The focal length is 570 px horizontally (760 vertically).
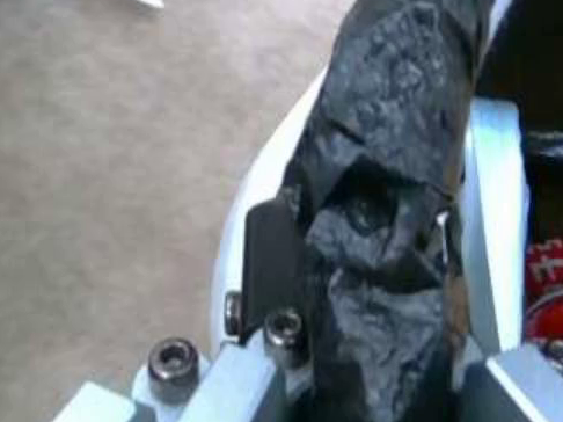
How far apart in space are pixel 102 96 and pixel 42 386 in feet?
0.739

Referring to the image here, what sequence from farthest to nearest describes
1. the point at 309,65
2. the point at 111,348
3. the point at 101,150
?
1. the point at 309,65
2. the point at 101,150
3. the point at 111,348

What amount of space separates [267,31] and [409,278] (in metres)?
0.602

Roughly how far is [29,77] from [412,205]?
1.743ft

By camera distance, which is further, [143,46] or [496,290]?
[143,46]

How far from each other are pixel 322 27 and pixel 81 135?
313 millimetres

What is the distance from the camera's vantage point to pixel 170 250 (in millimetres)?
519

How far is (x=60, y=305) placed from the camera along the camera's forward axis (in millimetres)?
472

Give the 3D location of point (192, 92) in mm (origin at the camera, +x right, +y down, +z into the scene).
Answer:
(-94, -95, 601)

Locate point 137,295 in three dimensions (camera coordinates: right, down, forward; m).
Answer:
(-0.125, 0.054, 0.494)

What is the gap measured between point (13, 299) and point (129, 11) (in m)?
0.274

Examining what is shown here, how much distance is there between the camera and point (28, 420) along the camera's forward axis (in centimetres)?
43.1

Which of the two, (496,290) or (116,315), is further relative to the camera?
(116,315)

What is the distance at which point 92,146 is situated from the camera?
1.768 feet

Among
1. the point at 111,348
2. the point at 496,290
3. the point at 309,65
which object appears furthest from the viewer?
the point at 309,65

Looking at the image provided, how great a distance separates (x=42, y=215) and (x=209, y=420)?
0.468m

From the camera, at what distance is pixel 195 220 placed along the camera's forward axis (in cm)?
53.8

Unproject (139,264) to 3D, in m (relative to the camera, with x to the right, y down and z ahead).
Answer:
(-0.126, 0.036, 0.505)

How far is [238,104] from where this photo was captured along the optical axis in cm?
61.2

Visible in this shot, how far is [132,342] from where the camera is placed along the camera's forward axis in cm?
47.6

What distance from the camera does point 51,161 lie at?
52.0cm

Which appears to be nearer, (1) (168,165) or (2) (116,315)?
(2) (116,315)

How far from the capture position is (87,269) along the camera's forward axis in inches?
19.28
